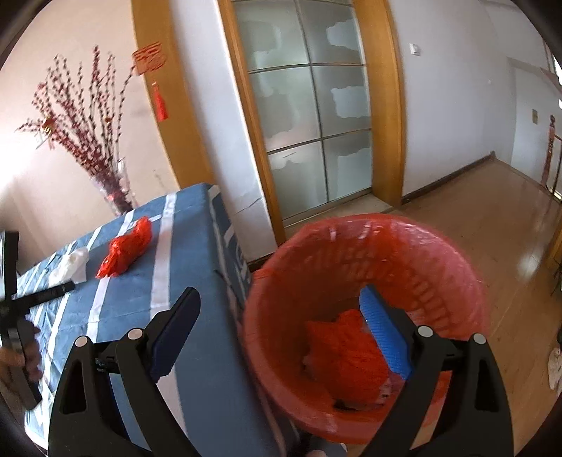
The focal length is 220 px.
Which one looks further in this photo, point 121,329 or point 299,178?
point 299,178

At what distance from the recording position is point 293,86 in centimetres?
108.6

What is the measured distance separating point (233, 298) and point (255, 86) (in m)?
1.16

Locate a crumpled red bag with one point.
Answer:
(344, 355)

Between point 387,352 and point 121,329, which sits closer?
point 387,352

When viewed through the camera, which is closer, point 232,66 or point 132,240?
point 132,240

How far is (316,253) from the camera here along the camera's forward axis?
0.30m

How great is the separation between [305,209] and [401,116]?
964 millimetres

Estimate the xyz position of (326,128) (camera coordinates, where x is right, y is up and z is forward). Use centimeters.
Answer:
(30.3, 66.3, 130.4)

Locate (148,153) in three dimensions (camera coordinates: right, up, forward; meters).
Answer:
(-0.556, 0.317, 0.752)

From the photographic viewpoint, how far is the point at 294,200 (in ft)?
4.97

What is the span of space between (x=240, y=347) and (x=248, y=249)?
3.360ft

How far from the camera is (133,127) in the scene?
665 mm

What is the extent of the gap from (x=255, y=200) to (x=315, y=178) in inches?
23.31

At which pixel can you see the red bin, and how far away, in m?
(439, 257), 0.236 m

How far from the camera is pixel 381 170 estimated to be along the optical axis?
1489mm

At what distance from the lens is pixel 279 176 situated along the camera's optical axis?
1.37 m

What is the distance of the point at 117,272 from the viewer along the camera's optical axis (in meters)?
0.27

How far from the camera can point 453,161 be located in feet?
5.15
